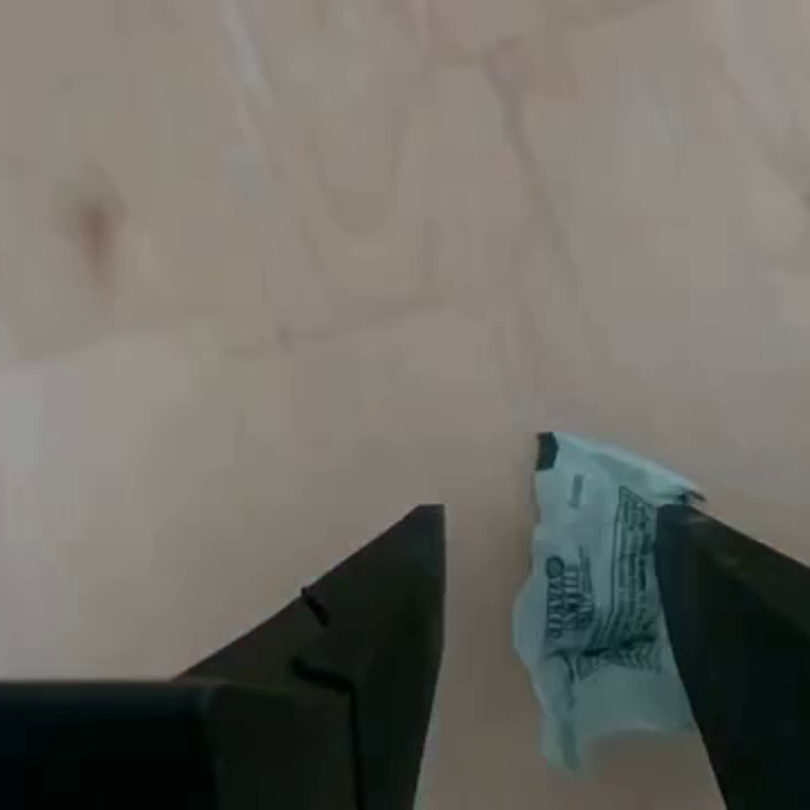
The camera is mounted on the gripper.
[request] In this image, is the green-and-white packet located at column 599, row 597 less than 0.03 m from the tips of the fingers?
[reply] yes
